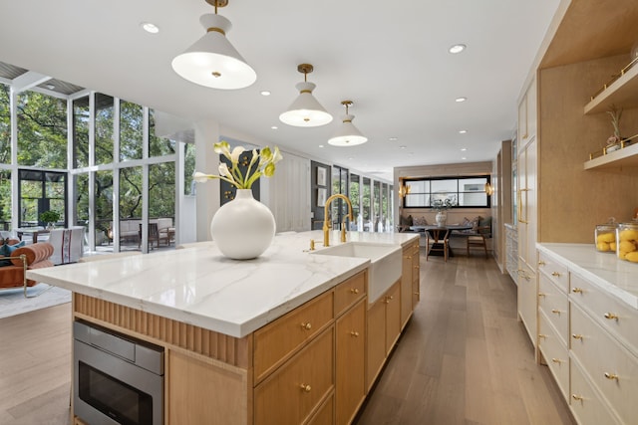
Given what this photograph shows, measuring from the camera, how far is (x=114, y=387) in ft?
3.96

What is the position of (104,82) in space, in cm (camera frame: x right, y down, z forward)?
(-211, -128, 302)

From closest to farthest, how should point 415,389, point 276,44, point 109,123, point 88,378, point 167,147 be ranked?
point 88,378 → point 415,389 → point 276,44 → point 167,147 → point 109,123

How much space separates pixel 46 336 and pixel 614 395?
4.04 meters

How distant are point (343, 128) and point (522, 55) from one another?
162cm

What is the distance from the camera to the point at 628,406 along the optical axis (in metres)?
1.08

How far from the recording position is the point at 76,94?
7.90m

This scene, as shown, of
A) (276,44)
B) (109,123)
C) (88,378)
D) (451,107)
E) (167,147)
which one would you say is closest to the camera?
(88,378)

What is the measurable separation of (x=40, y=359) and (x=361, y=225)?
8978 millimetres

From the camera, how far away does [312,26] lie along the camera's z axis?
7.00 ft

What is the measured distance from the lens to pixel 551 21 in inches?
79.7

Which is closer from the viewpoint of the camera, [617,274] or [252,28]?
[617,274]

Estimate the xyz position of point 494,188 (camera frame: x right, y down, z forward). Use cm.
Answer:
(413, -56, 722)

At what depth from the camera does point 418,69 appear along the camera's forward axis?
2.79 m

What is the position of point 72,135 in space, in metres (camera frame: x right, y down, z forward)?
(-6.41, -1.99, 7.99)

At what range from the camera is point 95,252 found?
755 centimetres

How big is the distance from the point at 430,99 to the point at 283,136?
2679mm

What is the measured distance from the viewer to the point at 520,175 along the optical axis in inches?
124

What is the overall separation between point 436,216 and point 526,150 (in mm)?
6157

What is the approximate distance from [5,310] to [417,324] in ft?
15.3

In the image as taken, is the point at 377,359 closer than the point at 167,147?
Yes

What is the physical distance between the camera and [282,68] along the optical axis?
9.08 feet

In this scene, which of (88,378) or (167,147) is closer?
(88,378)
